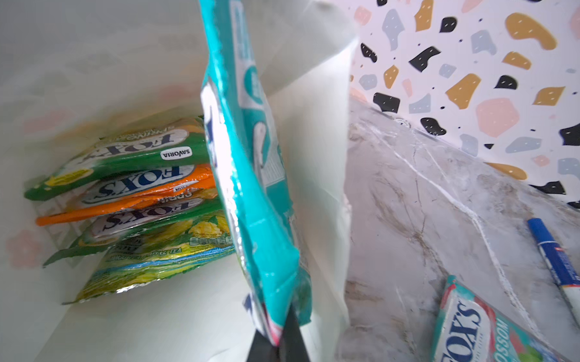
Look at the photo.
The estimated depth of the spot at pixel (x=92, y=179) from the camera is 16.2 centimetres.
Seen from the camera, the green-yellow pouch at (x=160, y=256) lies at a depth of 17.6 centimetres.
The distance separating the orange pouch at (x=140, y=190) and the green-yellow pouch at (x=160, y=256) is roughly 5.4 centimetres.
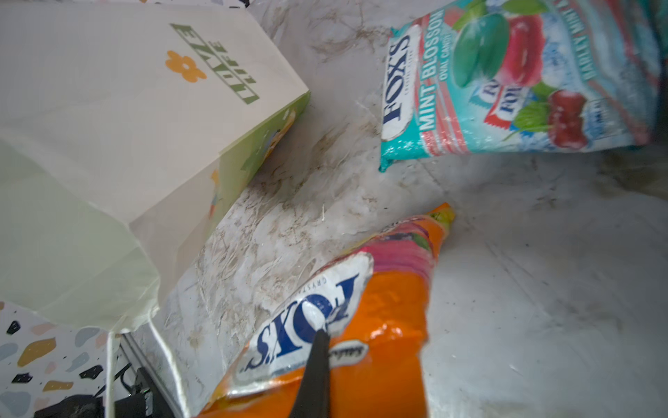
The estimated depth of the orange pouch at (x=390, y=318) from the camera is 7.8 centimetres.
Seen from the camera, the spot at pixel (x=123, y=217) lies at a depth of 9.7 centimetres.
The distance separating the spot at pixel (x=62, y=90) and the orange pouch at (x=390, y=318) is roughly 16.8 centimetres.
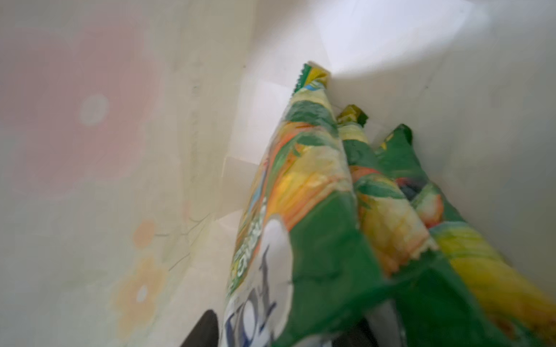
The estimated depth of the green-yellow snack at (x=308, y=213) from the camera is 7.2 centimetres.
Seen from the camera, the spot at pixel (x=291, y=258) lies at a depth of 6.7 centimetres.
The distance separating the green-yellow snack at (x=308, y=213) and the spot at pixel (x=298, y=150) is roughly 2.7 centimetres.
